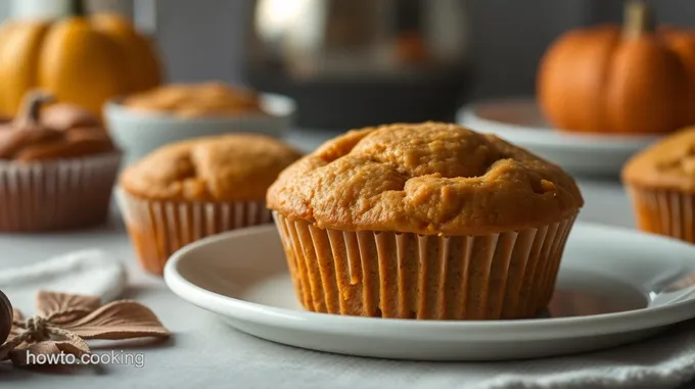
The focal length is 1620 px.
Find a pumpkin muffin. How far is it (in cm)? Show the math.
Position in the image: (423, 224)
Edge pixels: (276, 221), (570, 227)
Size in the image = sqrt((570 - 276)^2 + (227 - 221)^2) = 294 px
True size ≈ 7.9 cm
Distance = focal length * true size / size in the image = 1620 * 7.9 / 294 = 43.5 cm
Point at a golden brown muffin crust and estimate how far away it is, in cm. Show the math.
Position in the image: (423, 184)
Edge pixels: (276, 181), (576, 187)
Size in the image = sqrt((576 - 276)^2 + (187 - 181)^2) = 300 px
True size ≈ 8.0 cm
Distance = focal length * true size / size in the image = 1620 * 8.0 / 300 = 43.2 cm
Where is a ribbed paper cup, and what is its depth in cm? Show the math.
Position in the image: (423, 272)
Edge pixels: (288, 265), (556, 274)
Size in the image = sqrt((556 - 288)^2 + (274 - 265)^2) = 268 px
True size ≈ 7.2 cm
Distance = focal length * true size / size in the image = 1620 * 7.2 / 268 = 43.5 cm
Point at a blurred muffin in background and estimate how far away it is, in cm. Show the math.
Position in the image: (197, 191)
Edge pixels: (126, 224), (291, 148)
Size in the image = sqrt((291 - 126)^2 + (224 - 148)^2) = 182 px
True size ≈ 5.8 cm
Distance = focal length * true size / size in the image = 1620 * 5.8 / 182 = 51.6 cm
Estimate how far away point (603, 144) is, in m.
0.669
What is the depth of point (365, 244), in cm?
42.9
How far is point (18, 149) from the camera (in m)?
0.577
